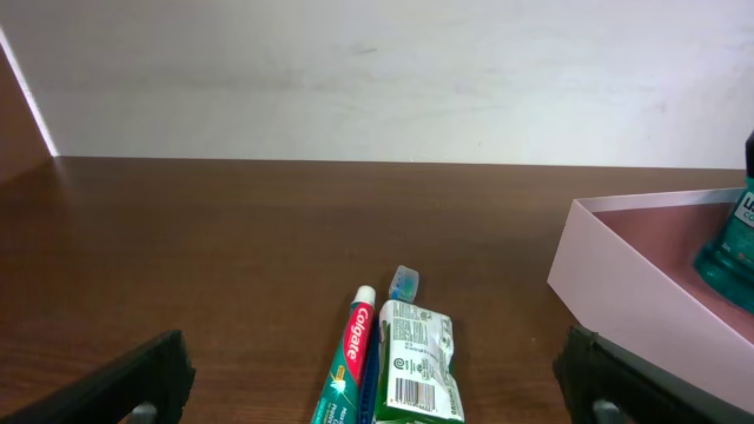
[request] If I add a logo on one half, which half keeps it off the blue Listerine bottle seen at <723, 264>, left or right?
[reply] Left
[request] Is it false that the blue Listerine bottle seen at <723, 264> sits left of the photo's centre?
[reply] Yes
